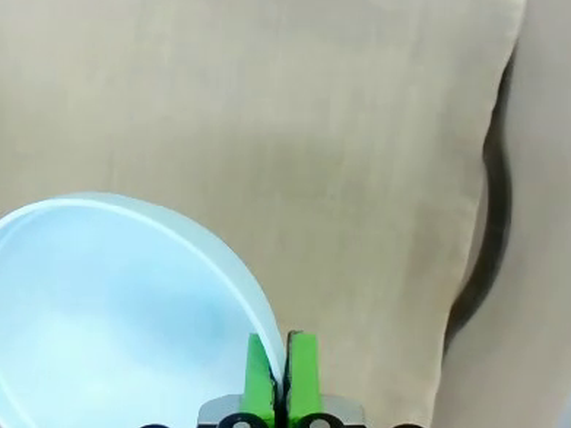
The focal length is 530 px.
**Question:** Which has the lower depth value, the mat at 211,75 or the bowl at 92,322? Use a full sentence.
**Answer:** Out of the mat at 211,75 and the bowl at 92,322, closest to the camera is the bowl.

